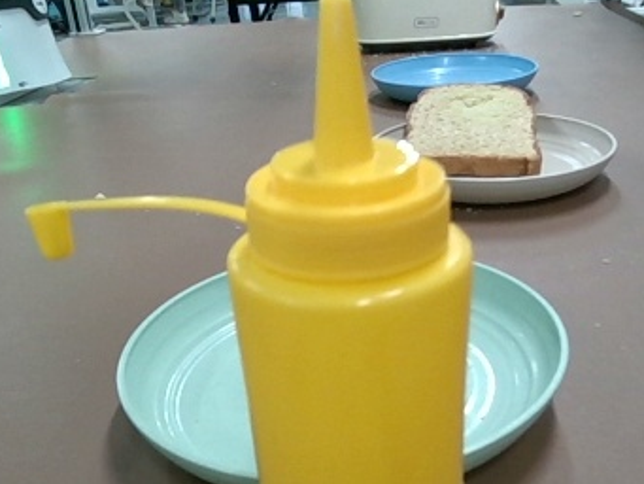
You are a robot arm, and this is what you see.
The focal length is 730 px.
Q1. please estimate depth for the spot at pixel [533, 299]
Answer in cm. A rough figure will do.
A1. 35 cm

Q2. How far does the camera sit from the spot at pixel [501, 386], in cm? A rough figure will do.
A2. 31 cm

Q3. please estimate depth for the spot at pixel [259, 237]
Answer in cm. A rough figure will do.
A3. 13 cm

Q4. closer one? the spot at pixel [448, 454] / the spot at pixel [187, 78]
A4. the spot at pixel [448, 454]

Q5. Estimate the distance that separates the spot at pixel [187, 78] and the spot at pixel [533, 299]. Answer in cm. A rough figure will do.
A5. 86 cm

